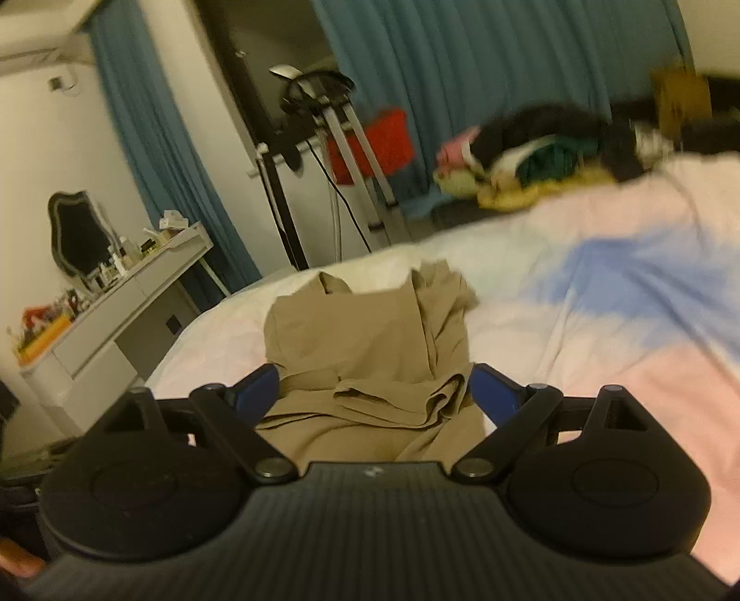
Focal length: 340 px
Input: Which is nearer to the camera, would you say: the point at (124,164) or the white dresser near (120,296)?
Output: The white dresser near (120,296).
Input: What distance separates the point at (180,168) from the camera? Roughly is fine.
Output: 1.5 metres.
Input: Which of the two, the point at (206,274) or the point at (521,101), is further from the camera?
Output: The point at (206,274).
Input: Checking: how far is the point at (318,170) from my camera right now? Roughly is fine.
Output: 1.5 metres.
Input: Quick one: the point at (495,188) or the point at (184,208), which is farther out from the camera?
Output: The point at (184,208).
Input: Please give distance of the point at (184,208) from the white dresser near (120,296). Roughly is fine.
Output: 0.7 metres.
